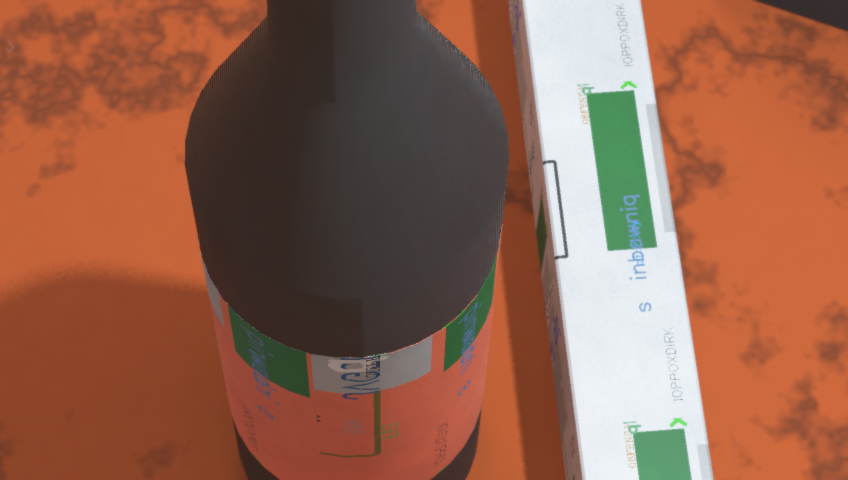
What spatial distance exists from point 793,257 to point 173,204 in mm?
203

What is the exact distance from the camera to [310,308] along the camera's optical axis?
1.605 feet

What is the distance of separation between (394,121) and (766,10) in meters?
0.31

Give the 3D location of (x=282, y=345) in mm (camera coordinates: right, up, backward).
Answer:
(-34, -26, -516)

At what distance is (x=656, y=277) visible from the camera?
642 mm

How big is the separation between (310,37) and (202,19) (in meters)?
0.31

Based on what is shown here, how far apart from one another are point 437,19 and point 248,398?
8.01 inches

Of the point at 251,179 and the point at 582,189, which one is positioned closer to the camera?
the point at 251,179

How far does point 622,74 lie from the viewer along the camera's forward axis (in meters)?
0.67

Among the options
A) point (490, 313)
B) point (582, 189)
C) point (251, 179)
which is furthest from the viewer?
point (582, 189)

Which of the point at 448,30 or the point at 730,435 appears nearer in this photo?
the point at 730,435

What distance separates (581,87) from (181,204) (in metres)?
0.14

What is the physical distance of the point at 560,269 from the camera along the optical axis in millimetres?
643

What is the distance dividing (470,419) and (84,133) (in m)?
0.18

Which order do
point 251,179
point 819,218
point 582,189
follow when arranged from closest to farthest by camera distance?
point 251,179, point 582,189, point 819,218

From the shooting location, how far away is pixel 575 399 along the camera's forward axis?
0.62 meters

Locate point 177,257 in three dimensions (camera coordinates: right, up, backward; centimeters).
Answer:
(-8.0, -0.6, -69.0)

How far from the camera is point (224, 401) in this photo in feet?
2.19

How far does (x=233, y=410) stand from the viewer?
60.9 cm

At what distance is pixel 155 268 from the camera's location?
0.69 m

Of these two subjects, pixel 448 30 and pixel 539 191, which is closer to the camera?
pixel 539 191

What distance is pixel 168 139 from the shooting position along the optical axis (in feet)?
2.32

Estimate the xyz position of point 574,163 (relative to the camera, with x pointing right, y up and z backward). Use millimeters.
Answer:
(47, 24, -658)
